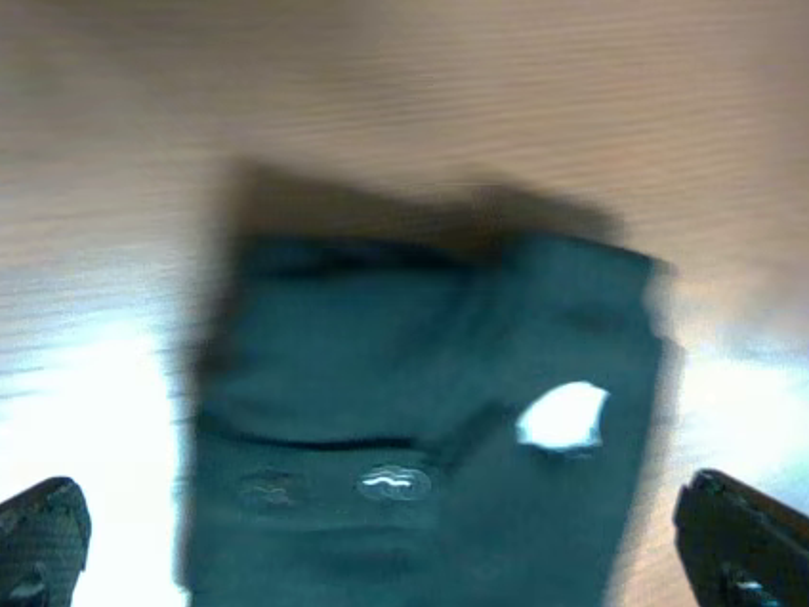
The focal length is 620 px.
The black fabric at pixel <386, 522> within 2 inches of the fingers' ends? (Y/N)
N
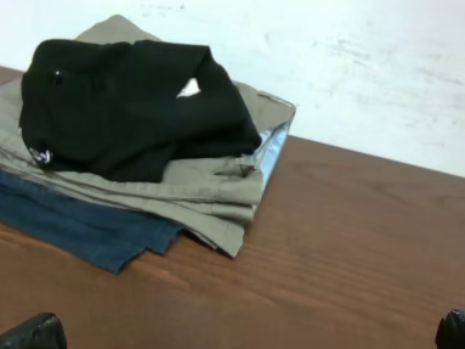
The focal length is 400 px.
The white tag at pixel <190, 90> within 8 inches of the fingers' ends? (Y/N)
N
